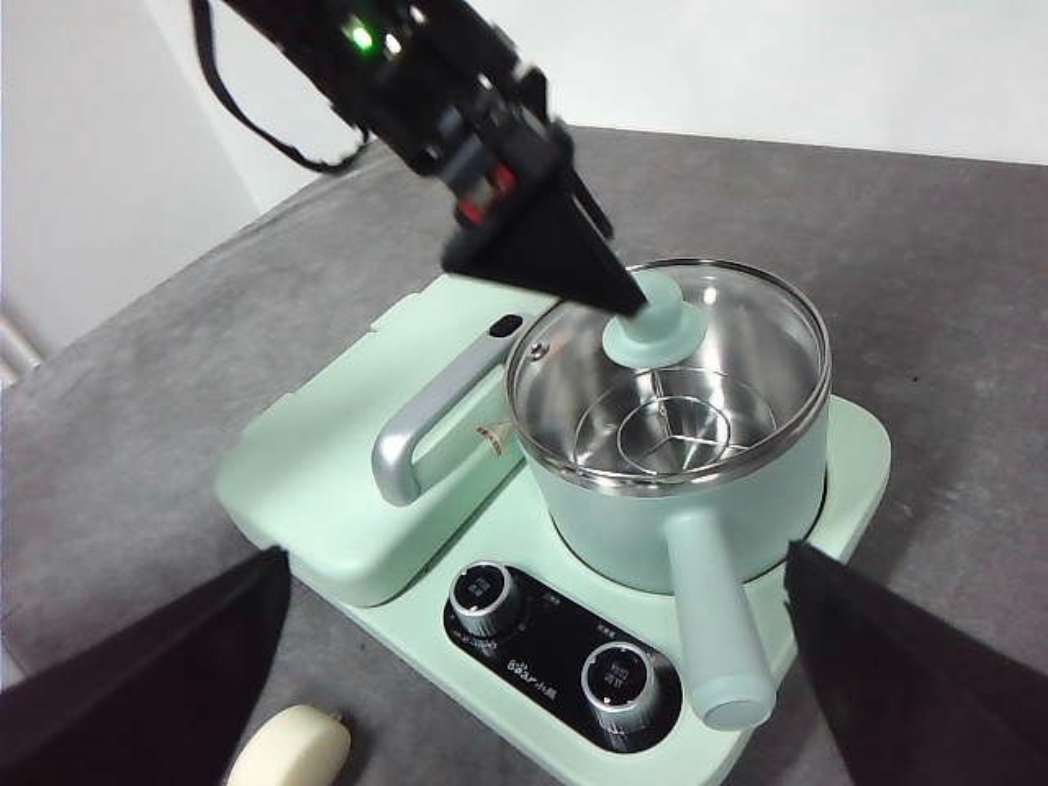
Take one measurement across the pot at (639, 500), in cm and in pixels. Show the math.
Real size ≈ 13.7 cm
Edge pixels: (540, 485), (821, 500)
Size in the image = √((821 − 540)² + (500 − 485)²) = 281 px
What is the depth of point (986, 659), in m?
0.083
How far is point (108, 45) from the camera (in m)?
1.319
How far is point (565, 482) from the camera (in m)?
0.334
